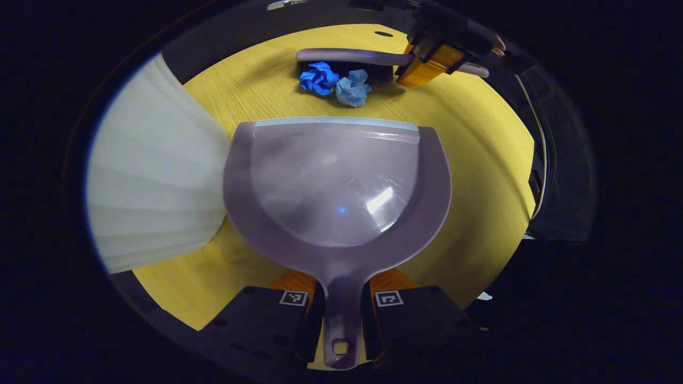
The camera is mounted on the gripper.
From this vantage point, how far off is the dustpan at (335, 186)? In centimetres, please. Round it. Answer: Approximately 14 centimetres.
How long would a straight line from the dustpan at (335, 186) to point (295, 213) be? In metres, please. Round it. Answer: That's roughly 0.04 metres.
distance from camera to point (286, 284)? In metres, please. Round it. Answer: Approximately 0.09 metres.
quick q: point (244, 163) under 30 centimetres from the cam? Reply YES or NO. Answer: YES
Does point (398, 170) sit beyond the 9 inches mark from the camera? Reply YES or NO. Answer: NO
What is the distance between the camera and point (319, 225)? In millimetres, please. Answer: Estimated at 136 millimetres.
